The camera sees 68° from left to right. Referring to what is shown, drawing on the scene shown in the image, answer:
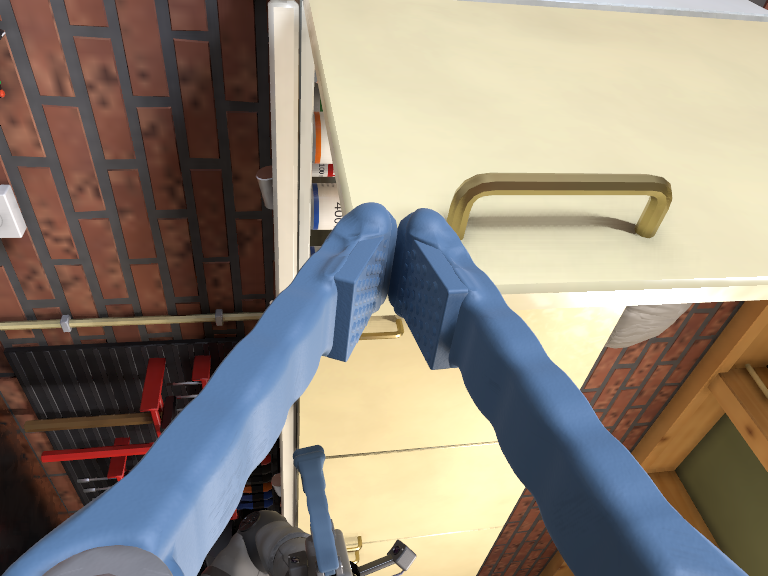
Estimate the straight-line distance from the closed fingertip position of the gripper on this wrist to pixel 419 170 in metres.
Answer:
0.14

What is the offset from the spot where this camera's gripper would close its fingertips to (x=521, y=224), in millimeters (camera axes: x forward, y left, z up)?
(102, -65, 20)

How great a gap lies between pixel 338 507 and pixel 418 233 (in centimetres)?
118.5

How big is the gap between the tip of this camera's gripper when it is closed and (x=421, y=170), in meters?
0.14

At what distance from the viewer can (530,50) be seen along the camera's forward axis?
18.29 inches

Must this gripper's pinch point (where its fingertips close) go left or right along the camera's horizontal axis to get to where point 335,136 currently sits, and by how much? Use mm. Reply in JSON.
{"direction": "left", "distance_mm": 30}

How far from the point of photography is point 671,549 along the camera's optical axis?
83mm

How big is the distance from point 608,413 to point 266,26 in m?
1.41

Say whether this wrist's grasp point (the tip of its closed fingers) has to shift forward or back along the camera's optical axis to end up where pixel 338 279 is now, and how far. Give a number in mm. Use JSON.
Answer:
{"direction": "back", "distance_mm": 41}

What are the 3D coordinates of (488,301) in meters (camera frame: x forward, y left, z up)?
(0.138, -0.025, -0.003)

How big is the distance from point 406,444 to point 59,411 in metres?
0.77

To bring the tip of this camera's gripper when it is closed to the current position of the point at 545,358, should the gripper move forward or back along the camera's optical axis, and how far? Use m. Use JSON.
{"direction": "back", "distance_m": 0.055}

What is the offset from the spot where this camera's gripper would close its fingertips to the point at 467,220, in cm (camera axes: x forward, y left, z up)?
(8.0, -3.5, 1.9)

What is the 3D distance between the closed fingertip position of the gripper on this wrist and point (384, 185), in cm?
12.1

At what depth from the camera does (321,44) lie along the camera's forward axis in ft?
1.39

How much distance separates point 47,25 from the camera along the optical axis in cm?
74.0

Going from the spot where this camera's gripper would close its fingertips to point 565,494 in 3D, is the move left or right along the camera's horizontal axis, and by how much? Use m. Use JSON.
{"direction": "right", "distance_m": 0.030}

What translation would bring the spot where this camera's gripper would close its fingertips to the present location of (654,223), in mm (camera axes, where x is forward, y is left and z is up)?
(99, -129, 20)

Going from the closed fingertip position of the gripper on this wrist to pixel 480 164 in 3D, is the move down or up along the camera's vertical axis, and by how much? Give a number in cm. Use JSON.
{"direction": "up", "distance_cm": 5.8}

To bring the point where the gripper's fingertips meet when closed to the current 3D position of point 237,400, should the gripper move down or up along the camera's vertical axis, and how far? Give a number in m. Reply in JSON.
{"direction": "down", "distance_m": 0.031}
